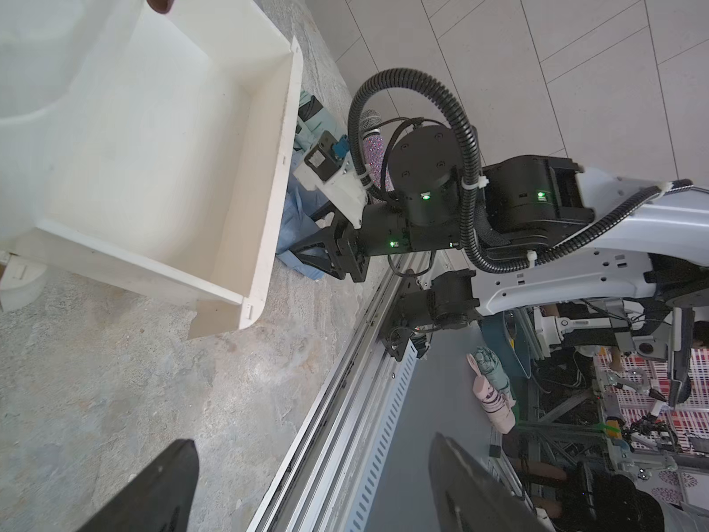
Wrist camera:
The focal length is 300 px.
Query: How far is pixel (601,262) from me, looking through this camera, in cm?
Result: about 42.9 cm
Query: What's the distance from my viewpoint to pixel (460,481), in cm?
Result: about 7.6 cm
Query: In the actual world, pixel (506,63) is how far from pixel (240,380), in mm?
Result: about 693 mm
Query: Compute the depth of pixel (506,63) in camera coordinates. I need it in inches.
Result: about 24.3 in
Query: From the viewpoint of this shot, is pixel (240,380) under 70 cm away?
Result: yes
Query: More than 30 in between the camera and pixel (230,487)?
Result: no
